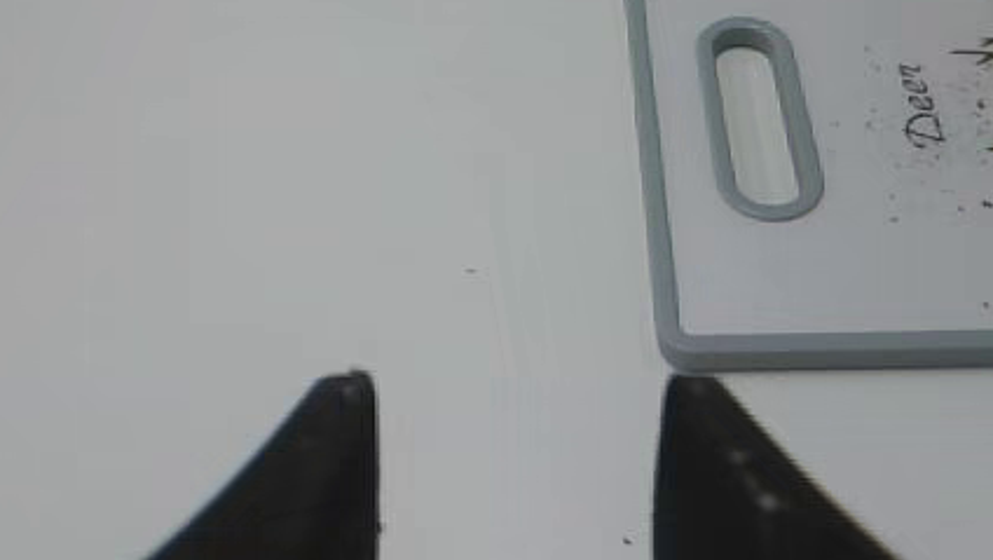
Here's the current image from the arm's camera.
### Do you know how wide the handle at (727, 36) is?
4.0 centimetres

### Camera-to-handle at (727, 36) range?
49.8 centimetres

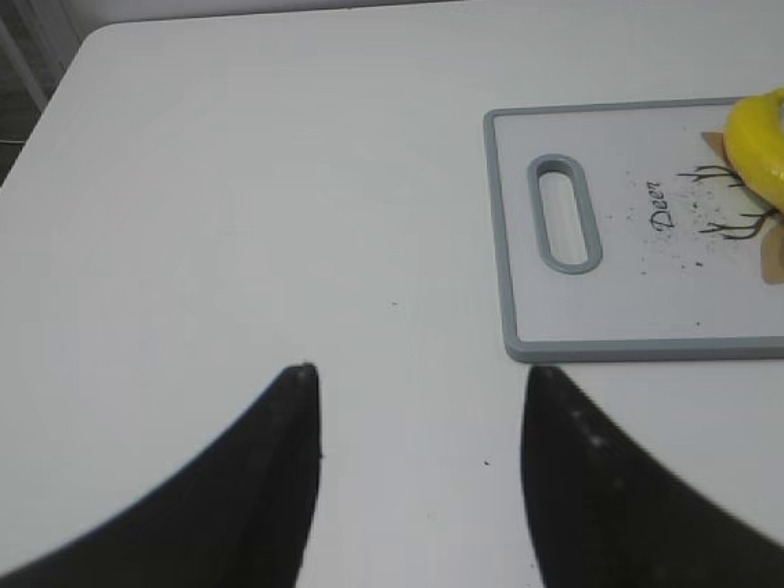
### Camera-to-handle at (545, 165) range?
49.8 centimetres

